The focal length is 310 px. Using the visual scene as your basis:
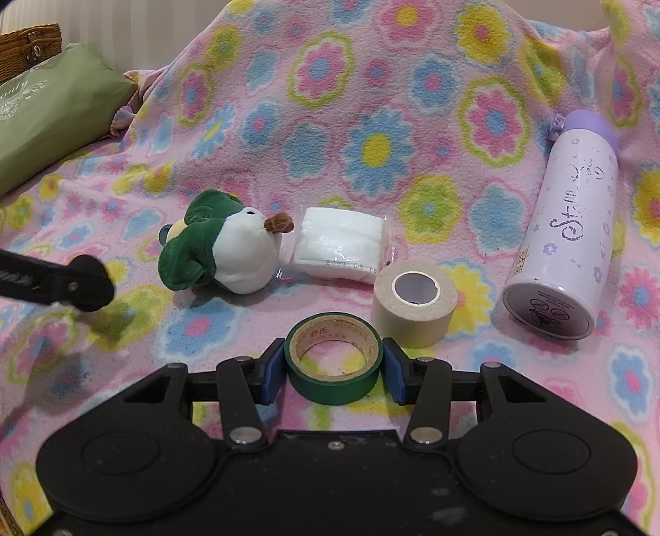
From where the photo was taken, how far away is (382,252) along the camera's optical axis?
0.682ft

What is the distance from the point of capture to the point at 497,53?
18.7cm

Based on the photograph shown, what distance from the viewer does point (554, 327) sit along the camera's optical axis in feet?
0.514

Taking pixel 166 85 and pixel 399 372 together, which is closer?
pixel 399 372

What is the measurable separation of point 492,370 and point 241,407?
0.242 ft

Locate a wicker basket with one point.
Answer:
[29, 45]

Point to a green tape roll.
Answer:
(334, 379)

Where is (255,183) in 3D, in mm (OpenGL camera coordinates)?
(-82, 88, -289)

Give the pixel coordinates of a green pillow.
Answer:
[45,120]

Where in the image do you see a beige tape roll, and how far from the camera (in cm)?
(413,305), 15.9 cm

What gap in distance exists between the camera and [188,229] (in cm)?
18.1

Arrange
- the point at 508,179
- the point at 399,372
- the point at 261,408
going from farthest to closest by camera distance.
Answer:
the point at 508,179 → the point at 261,408 → the point at 399,372

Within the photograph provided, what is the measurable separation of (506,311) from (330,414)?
5.26 inches

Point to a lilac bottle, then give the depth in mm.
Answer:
(565,235), 136 mm

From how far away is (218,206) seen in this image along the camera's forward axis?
7.48 inches

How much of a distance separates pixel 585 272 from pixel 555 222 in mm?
36

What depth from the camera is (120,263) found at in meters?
0.233

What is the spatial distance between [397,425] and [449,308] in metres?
0.067

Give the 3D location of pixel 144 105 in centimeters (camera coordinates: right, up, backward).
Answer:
(-28.7, 24.8, -33.9)

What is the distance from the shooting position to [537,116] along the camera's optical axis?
202 millimetres

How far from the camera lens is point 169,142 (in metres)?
0.339

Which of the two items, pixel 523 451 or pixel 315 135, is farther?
pixel 315 135

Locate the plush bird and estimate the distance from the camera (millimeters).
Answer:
(223, 252), 172 millimeters
